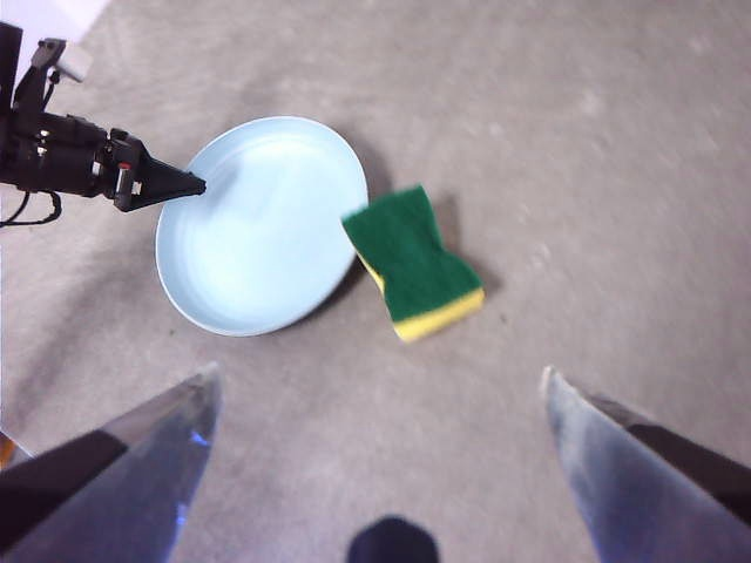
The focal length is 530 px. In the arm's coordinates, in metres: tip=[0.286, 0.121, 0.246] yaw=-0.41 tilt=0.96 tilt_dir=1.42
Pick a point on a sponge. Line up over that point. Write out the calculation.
Sponge: at (428, 286)
Spot straight below the gripper: (515, 526)
Gap right in the image ≈ -0.037 m
Gap up in the image ≈ 0.144 m
Image right, in the arm's axes = (cos(yaw), sin(yaw)) = (cos(-0.41), sin(-0.41)) = (0.917, -0.399)
Image up, in the arm's axes = (-sin(yaw), cos(yaw)) = (0.399, 0.917)
Move = gap right × image right + gap up × image up = -0.037 × (0.917, -0.399) + 0.144 × (0.399, 0.917) = (0.024, 0.147) m
Goal = tip + move = (0.286, 0.121) + (0.024, 0.147) = (0.310, 0.268) m
Distance to move = √(0.024² + 0.147²) = 0.149 m
Lined up to begin with (within 0.02 m)? 0.149 ≥ 0.02, so no
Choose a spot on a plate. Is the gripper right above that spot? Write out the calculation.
Plate: at (254, 251)
Spot straight below the gripper: (515, 526)
Gap right in the image ≈ -0.204 m
Gap up in the image ≈ 0.228 m
Image right, in the arm's axes = (cos(yaw), sin(yaw)) = (cos(-0.41), sin(-0.41)) = (0.917, -0.399)
Image up, in the arm's axes = (-sin(yaw), cos(yaw)) = (0.399, 0.917)
Move = gap right × image right + gap up × image up = -0.204 × (0.917, -0.399) + 0.228 × (0.399, 0.917) = (-0.096, 0.290) m
Goal = tip + move = (0.286, 0.121) + (-0.096, 0.290) = (0.190, 0.411) m
Distance to move = √((-0.096)² + 0.290²) = 0.305 m
Lined up (within 0.02 m)? 0.305 ≥ 0.02, so no
